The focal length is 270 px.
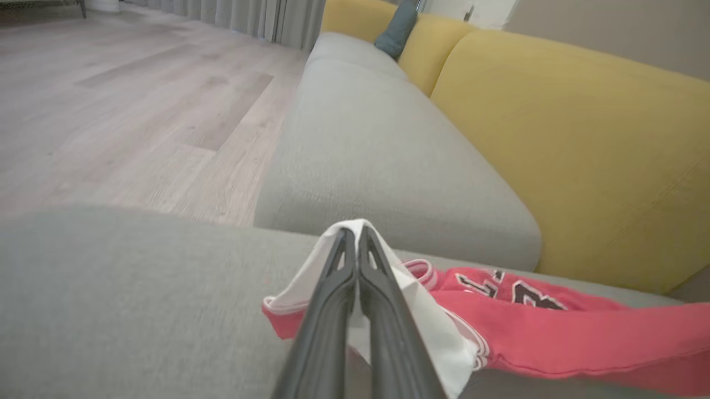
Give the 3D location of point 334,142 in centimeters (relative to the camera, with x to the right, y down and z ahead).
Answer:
(-4.1, -13.7, 53.6)

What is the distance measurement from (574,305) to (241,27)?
12.155ft

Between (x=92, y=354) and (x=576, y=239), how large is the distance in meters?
0.717

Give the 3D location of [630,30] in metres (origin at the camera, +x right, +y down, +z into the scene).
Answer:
(0.863, -0.569, 0.786)

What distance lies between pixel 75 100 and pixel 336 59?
109.1 centimetres

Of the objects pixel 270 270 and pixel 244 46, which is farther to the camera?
pixel 244 46

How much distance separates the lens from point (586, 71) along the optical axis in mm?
592

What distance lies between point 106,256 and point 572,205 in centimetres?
73.7

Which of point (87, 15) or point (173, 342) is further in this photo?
point (87, 15)

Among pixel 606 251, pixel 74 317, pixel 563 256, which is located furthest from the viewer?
pixel 563 256

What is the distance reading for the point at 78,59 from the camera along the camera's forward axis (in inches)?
52.26

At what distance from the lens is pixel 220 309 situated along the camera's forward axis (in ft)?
0.675

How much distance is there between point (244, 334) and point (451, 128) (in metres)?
0.882

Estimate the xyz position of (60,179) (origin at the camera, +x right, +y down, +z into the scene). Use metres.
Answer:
(-0.825, -0.090, 0.719)

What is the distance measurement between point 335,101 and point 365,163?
32.4 cm

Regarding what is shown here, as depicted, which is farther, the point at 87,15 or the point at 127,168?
the point at 87,15

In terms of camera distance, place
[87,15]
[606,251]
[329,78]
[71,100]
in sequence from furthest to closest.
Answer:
[87,15], [71,100], [329,78], [606,251]

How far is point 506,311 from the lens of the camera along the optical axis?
0.652 feet

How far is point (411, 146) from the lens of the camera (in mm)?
604

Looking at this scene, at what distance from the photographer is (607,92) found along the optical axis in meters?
0.528

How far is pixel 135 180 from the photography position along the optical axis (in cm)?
79.8

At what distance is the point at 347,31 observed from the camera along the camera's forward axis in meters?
2.273

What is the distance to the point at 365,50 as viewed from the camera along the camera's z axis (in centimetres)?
176.5
